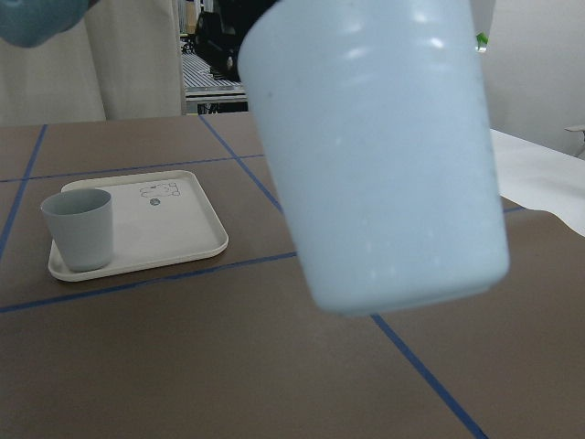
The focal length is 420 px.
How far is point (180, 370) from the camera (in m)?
0.388
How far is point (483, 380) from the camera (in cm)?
38.9
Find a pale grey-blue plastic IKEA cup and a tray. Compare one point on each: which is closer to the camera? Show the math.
Pale grey-blue plastic IKEA cup: at (78, 215), depth ≈ 47.5 cm
Tray: at (167, 224), depth ≈ 63.4 cm
Comparison: 47.5 < 63.4
Closer: pale grey-blue plastic IKEA cup
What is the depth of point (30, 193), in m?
0.717
